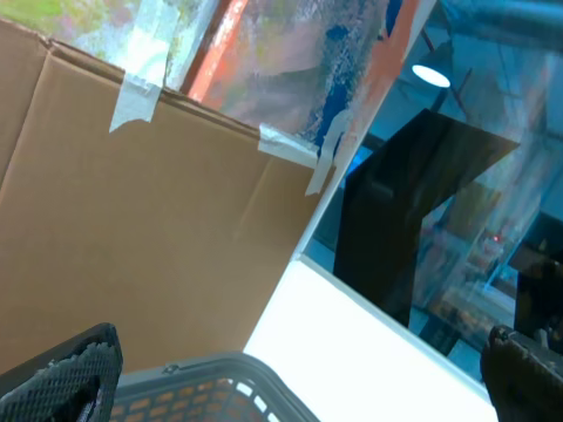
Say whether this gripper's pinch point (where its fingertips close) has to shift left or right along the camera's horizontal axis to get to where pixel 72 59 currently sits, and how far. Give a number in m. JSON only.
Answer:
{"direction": "left", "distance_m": 0.223}

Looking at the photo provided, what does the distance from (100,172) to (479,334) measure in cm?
69.0

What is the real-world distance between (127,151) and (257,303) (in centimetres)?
51.6

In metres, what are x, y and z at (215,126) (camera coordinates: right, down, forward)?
(-0.098, -0.127, 0.574)

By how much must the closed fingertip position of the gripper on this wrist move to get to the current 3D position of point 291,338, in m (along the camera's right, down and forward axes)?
(0.021, 0.272, 0.818)

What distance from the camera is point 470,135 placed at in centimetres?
74.1

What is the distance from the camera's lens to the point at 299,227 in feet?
2.86

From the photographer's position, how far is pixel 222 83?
559 millimetres

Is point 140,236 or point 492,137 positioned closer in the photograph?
point 140,236

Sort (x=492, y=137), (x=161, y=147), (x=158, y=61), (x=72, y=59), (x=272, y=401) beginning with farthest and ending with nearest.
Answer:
(x=492, y=137)
(x=272, y=401)
(x=161, y=147)
(x=158, y=61)
(x=72, y=59)

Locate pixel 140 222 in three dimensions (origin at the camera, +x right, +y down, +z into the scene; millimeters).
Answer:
(-204, 16, 562)

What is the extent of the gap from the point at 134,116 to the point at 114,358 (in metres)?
0.43

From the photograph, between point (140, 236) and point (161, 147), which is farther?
point (140, 236)

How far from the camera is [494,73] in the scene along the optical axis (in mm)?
724

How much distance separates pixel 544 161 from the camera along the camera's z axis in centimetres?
65.8

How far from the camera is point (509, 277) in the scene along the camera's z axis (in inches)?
26.47

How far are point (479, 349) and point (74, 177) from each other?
721 mm

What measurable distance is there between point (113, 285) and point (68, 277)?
71mm

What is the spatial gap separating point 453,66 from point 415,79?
0.08 meters

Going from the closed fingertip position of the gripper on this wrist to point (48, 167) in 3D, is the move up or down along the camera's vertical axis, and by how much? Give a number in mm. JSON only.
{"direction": "up", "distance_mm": 84}

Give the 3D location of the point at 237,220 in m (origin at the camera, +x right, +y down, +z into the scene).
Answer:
(-0.081, 0.019, 0.711)

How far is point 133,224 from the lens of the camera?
555 mm

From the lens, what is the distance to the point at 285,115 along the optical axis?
0.67 m

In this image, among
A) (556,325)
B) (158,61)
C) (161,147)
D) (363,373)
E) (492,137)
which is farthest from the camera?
(363,373)

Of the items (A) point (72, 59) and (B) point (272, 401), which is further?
(B) point (272, 401)

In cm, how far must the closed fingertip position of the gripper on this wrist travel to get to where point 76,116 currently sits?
43.5

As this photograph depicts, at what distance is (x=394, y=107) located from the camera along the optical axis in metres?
0.85
